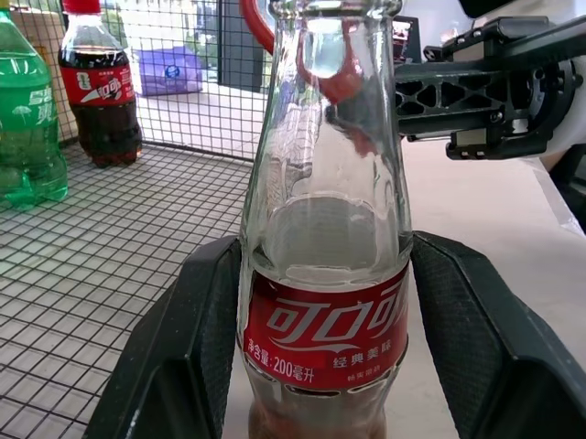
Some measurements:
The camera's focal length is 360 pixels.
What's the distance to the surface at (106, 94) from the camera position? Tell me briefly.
Somewhere near 33.3cm.
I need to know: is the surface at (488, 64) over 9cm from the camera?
yep
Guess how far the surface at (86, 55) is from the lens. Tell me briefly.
That's 31.6cm.
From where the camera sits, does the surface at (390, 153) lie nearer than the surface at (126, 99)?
yep
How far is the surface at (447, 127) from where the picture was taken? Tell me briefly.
14.5cm, roughly.
